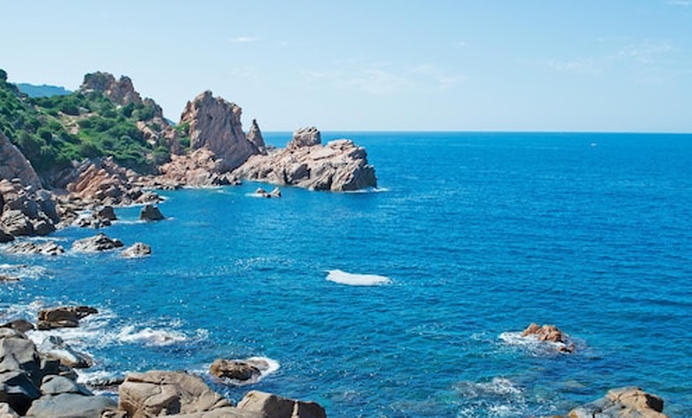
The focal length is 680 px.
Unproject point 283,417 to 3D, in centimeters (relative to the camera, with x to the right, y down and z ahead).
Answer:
(-284, 958, 3134)

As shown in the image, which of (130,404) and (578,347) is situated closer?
(130,404)

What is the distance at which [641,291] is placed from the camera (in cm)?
6162

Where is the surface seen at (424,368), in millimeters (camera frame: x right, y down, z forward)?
(5209, 10556, 44804)

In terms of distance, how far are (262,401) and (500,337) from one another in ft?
80.9

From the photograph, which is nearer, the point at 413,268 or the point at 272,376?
the point at 272,376

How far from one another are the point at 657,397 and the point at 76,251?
64.7 m

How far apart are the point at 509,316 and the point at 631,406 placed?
62.6ft

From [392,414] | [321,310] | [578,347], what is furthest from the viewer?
[321,310]

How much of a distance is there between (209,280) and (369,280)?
15719mm

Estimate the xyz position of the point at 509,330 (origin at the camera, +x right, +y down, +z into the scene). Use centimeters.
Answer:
(1264, 942, 5211)

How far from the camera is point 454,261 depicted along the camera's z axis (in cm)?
7602

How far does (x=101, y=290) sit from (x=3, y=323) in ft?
42.0

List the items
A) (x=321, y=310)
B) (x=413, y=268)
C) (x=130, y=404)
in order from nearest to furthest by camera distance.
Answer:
(x=130, y=404)
(x=321, y=310)
(x=413, y=268)

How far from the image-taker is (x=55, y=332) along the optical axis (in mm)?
51667

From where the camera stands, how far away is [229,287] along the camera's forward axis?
65.3 metres

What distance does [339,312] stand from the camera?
2240 inches

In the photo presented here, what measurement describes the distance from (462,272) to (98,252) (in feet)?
137

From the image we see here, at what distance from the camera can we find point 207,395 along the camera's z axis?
33.5 metres

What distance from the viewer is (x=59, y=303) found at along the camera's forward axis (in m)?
59.0

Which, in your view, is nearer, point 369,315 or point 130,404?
point 130,404

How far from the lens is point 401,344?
162 ft

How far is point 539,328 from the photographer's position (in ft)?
165
